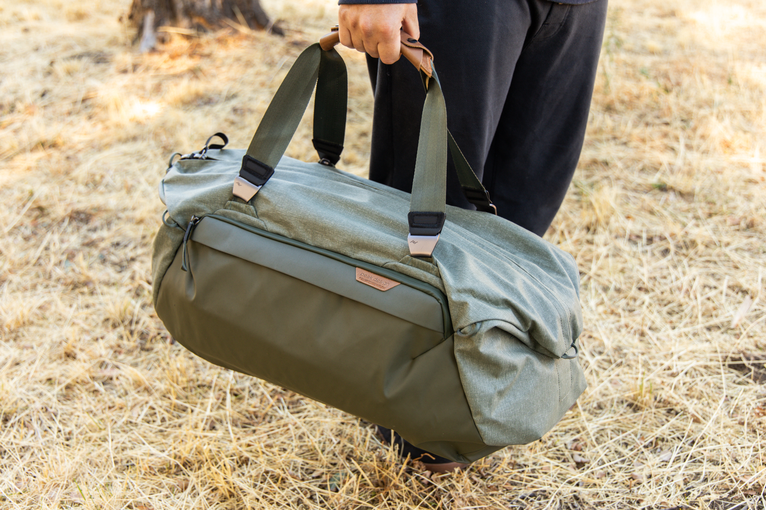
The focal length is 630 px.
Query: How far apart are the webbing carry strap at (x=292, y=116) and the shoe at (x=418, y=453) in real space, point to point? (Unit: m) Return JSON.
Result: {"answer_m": 0.477}
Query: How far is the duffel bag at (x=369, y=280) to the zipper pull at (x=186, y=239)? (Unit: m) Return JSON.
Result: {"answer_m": 0.232}
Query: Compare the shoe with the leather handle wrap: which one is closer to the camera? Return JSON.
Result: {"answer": "leather handle wrap"}
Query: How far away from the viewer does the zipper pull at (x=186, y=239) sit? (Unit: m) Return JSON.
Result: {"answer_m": 0.743}
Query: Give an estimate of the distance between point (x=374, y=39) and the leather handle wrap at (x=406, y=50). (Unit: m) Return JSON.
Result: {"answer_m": 0.034}
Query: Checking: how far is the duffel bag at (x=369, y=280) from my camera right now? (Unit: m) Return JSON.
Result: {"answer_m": 0.678}
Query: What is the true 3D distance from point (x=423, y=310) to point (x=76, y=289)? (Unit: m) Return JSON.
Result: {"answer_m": 0.803}
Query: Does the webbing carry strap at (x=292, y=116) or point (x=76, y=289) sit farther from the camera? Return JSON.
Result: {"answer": "point (x=76, y=289)"}
